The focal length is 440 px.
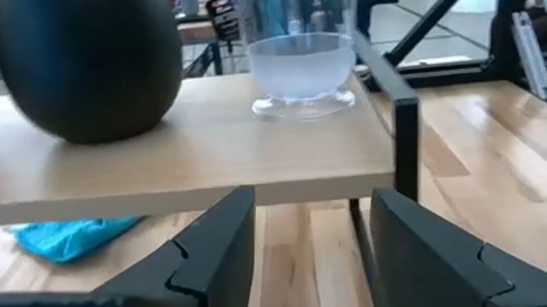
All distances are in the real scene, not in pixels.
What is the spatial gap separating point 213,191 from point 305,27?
11.1 centimetres

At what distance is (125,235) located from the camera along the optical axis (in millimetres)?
434

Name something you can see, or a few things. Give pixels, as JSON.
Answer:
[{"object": "tiny clear glass cup", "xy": [302, 39]}]

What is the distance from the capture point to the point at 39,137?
11.00 inches

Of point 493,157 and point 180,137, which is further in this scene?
point 493,157

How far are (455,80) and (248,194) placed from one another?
0.727 meters

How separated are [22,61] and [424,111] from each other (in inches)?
21.76

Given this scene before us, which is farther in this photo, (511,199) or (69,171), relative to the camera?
(511,199)

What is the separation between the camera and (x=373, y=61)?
0.241 m

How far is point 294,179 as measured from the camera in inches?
7.73

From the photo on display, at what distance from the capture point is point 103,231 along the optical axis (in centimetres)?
42.6

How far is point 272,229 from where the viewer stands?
1.377 ft

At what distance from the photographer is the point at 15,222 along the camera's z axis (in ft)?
0.673

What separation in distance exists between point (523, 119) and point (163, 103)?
1.701ft

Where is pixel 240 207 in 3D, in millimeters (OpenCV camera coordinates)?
(-7, 11, 91)

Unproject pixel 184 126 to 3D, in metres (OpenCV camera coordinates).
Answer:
(-0.054, -0.017, 0.270)

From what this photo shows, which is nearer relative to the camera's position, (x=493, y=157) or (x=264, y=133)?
(x=264, y=133)

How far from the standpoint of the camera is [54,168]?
0.770 feet
